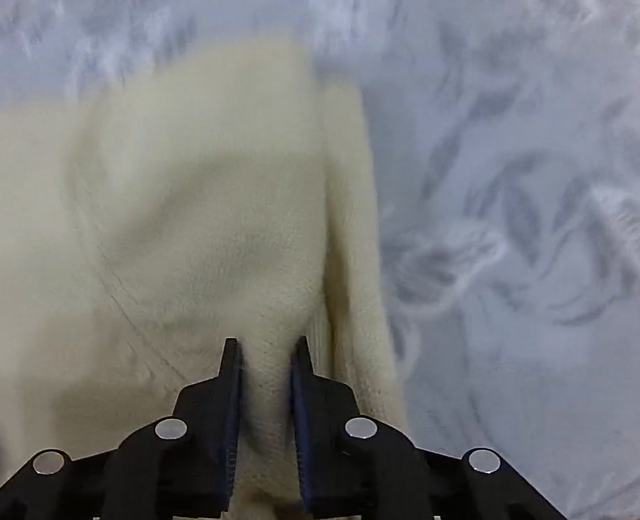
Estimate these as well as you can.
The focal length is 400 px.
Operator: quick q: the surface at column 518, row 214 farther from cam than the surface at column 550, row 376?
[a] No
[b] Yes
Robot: [b] Yes
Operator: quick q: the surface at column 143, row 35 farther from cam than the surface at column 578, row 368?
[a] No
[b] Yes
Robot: [b] Yes
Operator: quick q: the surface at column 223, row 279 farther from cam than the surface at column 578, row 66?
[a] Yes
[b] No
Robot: [b] No
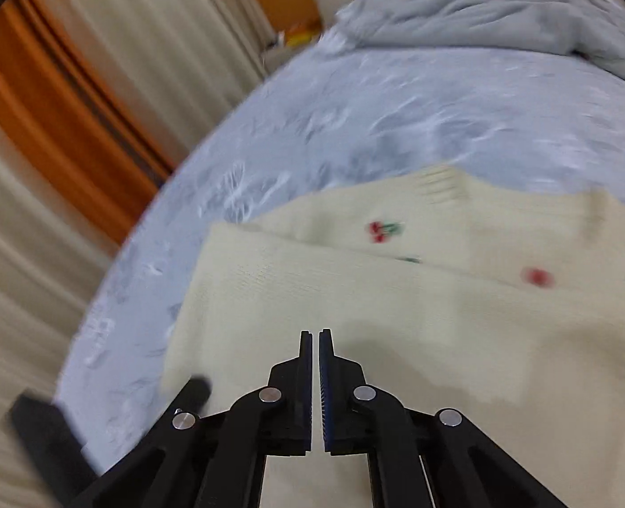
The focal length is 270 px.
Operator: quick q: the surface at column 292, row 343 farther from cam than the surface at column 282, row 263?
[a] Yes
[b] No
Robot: [b] No
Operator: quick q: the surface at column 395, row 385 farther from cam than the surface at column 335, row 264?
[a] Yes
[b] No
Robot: [b] No
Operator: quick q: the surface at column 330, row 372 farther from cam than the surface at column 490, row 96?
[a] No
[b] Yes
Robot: [a] No
